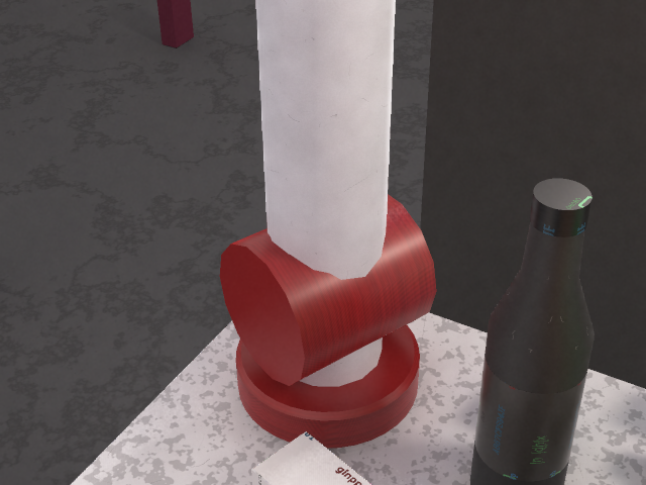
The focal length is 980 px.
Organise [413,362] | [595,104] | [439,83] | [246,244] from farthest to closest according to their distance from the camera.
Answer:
1. [439,83]
2. [595,104]
3. [413,362]
4. [246,244]

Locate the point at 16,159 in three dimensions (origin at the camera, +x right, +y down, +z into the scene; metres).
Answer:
(-0.685, -0.186, 2.193)

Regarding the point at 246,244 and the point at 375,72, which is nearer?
the point at 375,72

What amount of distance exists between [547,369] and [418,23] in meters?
2.314

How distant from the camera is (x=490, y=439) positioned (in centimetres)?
59.8

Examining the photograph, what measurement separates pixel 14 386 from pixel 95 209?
1.685ft

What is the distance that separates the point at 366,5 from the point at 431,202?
62.0cm

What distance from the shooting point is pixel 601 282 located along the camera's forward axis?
1.062 metres

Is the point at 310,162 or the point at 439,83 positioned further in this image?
the point at 439,83

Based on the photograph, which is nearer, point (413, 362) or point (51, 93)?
point (413, 362)

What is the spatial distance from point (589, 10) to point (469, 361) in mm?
371

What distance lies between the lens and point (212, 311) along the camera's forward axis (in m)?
1.765

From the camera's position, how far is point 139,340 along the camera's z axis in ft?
5.598

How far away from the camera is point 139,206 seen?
203.7cm

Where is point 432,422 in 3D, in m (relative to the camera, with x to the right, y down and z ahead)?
(0.077, 0.127, 0.694)

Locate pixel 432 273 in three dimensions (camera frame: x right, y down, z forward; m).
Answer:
(0.073, 0.021, 0.656)

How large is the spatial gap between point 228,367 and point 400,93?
1761mm

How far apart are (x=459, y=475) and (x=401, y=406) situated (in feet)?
0.201

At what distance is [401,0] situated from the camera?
288.4cm

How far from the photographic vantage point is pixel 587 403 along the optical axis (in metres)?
0.708

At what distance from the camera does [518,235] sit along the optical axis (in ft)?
3.561

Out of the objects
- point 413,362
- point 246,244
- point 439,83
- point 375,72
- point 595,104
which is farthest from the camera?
point 439,83

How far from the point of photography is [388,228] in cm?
64.6
